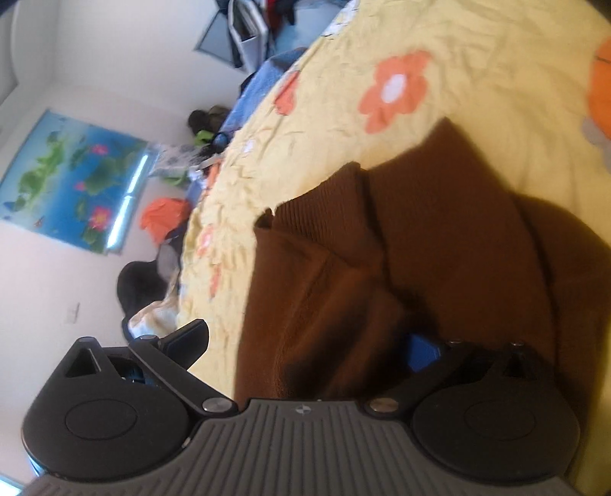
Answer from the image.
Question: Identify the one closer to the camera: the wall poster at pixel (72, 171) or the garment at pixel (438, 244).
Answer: garment

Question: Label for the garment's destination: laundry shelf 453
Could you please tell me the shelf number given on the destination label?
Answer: The shelf number is 453.

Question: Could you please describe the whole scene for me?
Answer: A black gripper is reaching toward a brown garment lying on a yellow sheet with a floral print. In the blurry background, there is a pale wall with a colourful picture on it and a jumble of cloth and other items. The view is tilted, so the room appears at an angle.

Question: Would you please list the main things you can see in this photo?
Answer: I can see a black gripper, a brown garment, a yellow floral sheet, a colourful wall picture and some blurry items in the background.

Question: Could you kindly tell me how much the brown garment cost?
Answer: Sorry, I can't tell from the photo.

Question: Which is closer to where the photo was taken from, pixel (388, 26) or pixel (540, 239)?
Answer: pixel (540, 239)

